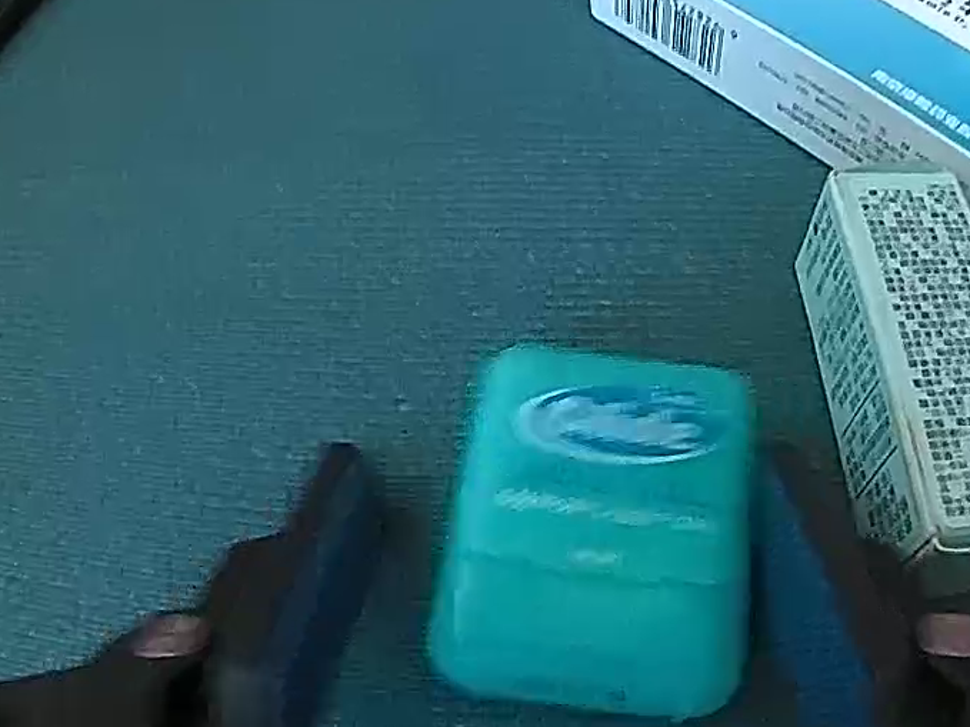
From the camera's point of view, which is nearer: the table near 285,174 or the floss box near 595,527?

The floss box, I think.

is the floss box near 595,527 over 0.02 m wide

yes

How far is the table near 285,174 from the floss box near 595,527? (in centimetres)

Just about 10 cm.

